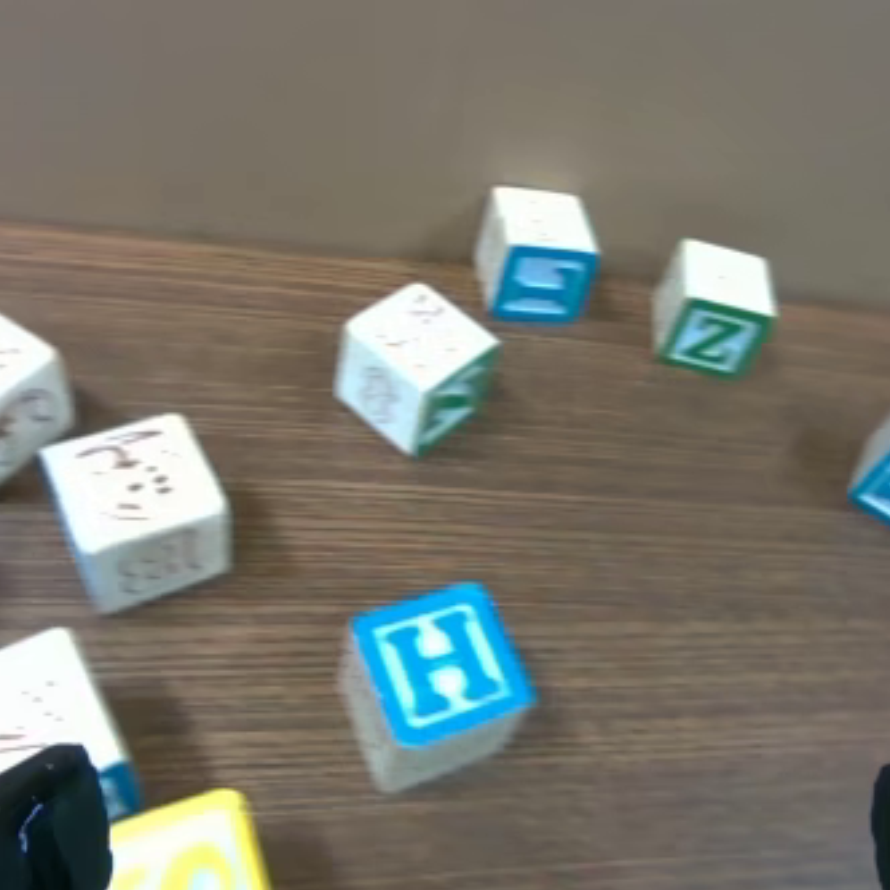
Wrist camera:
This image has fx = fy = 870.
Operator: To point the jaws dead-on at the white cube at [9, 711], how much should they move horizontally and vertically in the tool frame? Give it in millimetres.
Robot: Left 87 mm, then down 32 mm.
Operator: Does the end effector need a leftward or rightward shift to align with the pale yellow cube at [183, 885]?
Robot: Left.
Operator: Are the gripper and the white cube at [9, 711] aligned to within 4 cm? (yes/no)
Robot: No.
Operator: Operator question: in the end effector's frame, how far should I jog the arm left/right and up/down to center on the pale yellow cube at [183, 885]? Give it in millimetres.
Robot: Left 52 mm, then down 50 mm.
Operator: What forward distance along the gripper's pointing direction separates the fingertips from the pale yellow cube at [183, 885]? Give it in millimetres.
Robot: Roughly 28 mm.
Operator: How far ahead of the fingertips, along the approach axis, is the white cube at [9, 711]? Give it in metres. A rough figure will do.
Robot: Roughly 0.05 m.
